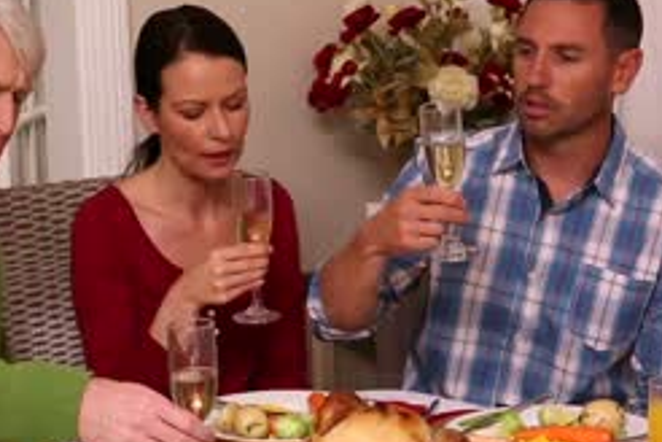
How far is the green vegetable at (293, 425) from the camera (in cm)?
190.8
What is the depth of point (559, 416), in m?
1.905
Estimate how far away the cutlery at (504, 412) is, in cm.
193.1
